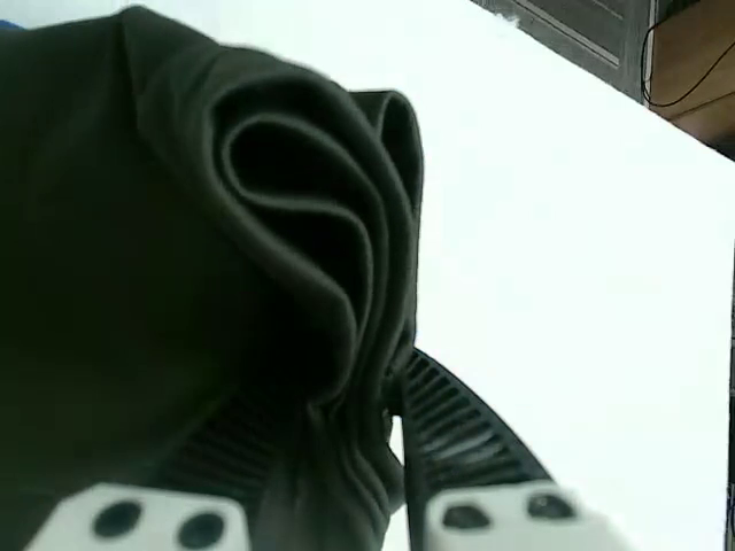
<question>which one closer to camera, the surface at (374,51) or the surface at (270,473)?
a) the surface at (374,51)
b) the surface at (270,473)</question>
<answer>b</answer>
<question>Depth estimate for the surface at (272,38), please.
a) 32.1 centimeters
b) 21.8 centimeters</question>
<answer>b</answer>
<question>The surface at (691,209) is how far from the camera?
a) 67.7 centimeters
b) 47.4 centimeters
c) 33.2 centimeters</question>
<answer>c</answer>
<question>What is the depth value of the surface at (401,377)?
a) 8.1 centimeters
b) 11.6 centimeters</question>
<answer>b</answer>
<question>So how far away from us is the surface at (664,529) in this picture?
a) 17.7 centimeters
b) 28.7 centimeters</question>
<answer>b</answer>
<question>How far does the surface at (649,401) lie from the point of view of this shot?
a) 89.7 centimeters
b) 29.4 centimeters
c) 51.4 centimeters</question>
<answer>b</answer>
